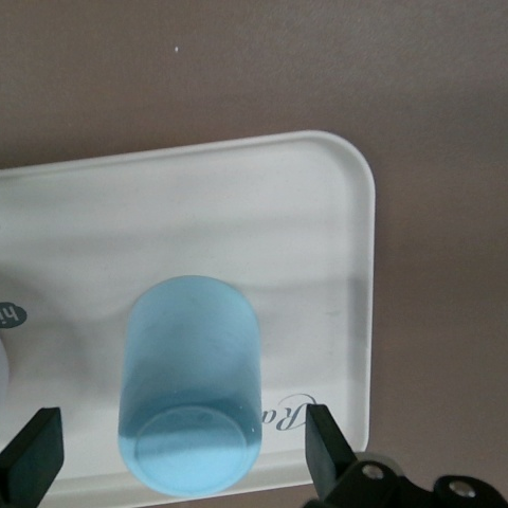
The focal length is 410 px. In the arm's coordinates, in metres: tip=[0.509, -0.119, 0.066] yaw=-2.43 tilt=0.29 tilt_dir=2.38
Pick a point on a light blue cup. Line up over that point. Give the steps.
Light blue cup: pixel (191, 428)
Spot straight below the gripper: (186, 413)
Offset right in the image ≈ 0.003 m
Offset up in the image ≈ 0.009 m, after correcting for the viewing angle (in raw pixels, the point is below the landing spot)
Image right, in the arm's axes = (cos(yaw), sin(yaw)) = (cos(-2.43), sin(-2.43)) = (-0.757, -0.653)
Image up, in the arm's axes = (-sin(yaw), cos(yaw)) = (0.653, -0.757)
Move = offset right · image right + offset up · image up = 0.003 · (-0.757, -0.653) + 0.009 · (0.653, -0.757) = (0.004, -0.009) m
New position = tip + move = (0.509, -0.119) + (0.004, -0.009) = (0.513, -0.128) m
Length of the move = √(0.004² + (-0.009)²) = 0.010 m
Already lined up (within 0.02 m)? 0.010 < 0.02, so yes
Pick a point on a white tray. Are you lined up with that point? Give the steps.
White tray: pixel (268, 216)
Spot straight below the gripper: (186, 413)
Offset right in the image ≈ 0.043 m
Offset up in the image ≈ 0.059 m
Image right, in the arm's axes = (cos(yaw), sin(yaw)) = (cos(-2.43), sin(-2.43)) = (-0.757, -0.653)
Image up, in the arm's axes = (-sin(yaw), cos(yaw)) = (0.653, -0.757)
Move = offset right · image right + offset up · image up = 0.043 · (-0.757, -0.653) + 0.059 · (0.653, -0.757) = (0.006, -0.073) m
New position = tip + move = (0.509, -0.119) + (0.006, -0.073) = (0.515, -0.192) m
Length of the move = √(0.006² + (-0.073)²) = 0.073 m
Lined up (within 0.02 m)? 0.073 ≥ 0.02, so no
